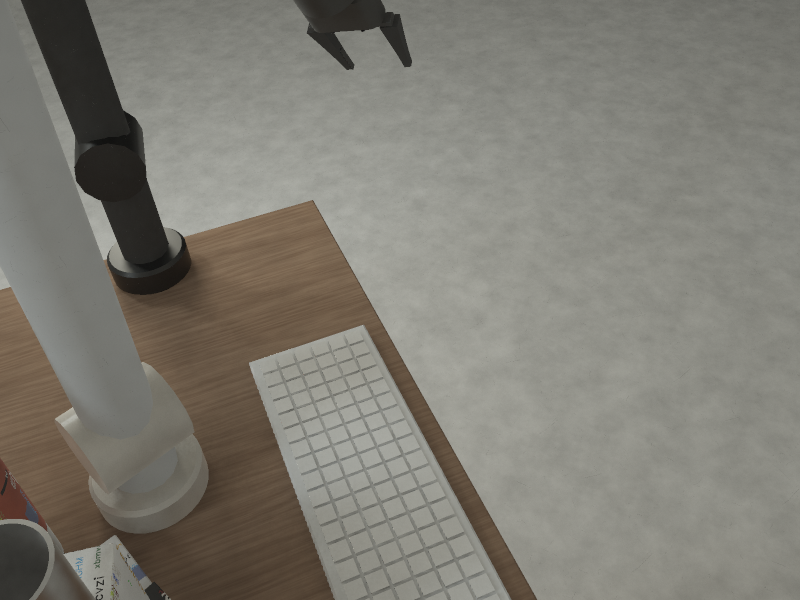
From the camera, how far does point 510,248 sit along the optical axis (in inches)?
74.80

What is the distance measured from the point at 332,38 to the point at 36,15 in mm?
284

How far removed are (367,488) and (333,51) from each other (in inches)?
18.11

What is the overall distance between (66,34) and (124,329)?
325mm

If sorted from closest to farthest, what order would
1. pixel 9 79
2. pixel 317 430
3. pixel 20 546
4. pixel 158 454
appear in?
pixel 9 79 → pixel 20 546 → pixel 158 454 → pixel 317 430

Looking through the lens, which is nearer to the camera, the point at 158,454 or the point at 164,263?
the point at 158,454

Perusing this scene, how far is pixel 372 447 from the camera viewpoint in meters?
0.741

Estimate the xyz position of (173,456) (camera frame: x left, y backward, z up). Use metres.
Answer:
(0.204, -0.710, -0.141)

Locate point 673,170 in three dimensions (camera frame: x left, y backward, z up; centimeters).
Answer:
(-72.2, -208.7, 34.2)

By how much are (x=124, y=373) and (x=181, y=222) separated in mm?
1521

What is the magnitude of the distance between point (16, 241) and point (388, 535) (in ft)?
1.248

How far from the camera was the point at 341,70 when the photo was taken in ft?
8.500

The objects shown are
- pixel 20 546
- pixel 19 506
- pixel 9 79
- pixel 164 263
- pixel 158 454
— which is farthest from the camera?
pixel 164 263

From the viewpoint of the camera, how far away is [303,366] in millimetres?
818

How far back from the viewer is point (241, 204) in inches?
82.38

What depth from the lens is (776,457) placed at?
1438 millimetres

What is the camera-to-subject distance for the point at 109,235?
2.030m

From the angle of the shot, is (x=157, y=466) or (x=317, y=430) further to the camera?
(x=317, y=430)

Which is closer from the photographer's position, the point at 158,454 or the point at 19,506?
the point at 19,506

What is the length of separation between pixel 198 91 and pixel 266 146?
0.433 metres

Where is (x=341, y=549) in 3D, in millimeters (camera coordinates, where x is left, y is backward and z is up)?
(49, -667, -211)

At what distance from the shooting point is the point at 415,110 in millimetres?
2383

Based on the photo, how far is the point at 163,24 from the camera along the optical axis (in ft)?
9.606
